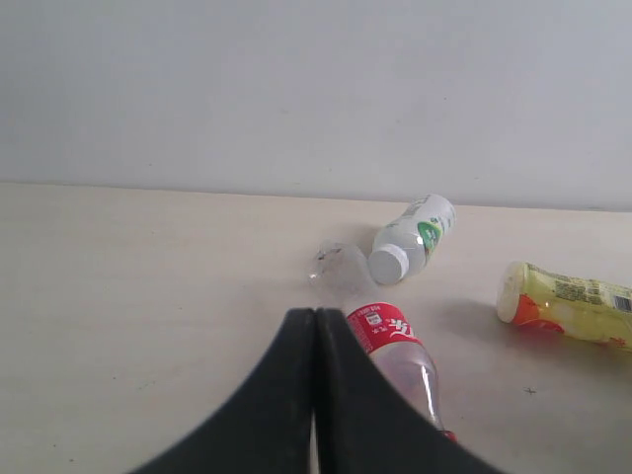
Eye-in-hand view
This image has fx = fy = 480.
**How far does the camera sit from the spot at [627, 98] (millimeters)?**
Approx. 761mm

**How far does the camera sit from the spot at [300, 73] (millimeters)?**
Approx. 648mm

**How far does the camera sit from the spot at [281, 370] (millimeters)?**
Approx. 86mm

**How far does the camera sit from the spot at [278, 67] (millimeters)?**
Approx. 639mm

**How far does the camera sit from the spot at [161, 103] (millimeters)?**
Approx. 635mm

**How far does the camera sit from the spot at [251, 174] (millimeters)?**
Approx. 709mm

